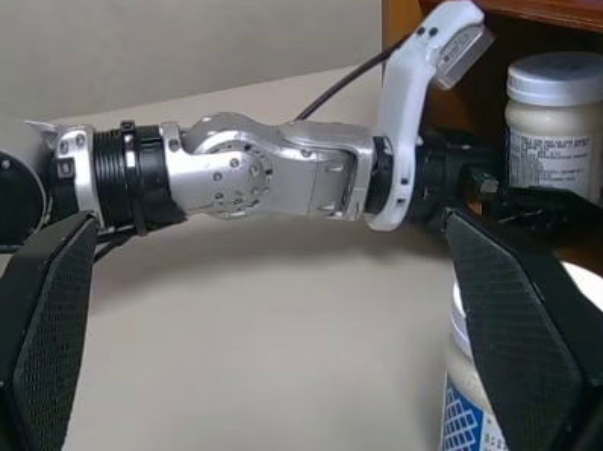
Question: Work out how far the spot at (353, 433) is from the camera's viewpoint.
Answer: 28.4 cm

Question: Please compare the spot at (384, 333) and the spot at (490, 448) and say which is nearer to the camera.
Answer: the spot at (490, 448)

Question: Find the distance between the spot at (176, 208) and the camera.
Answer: 32.5 cm

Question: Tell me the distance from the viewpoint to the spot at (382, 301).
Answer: 37.1 cm

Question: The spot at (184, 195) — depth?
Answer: 32.1 cm

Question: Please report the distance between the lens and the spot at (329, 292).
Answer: 38.1 cm

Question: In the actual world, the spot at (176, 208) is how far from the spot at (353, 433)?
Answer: 14.6 cm

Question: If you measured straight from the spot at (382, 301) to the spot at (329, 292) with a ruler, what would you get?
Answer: 3.3 cm

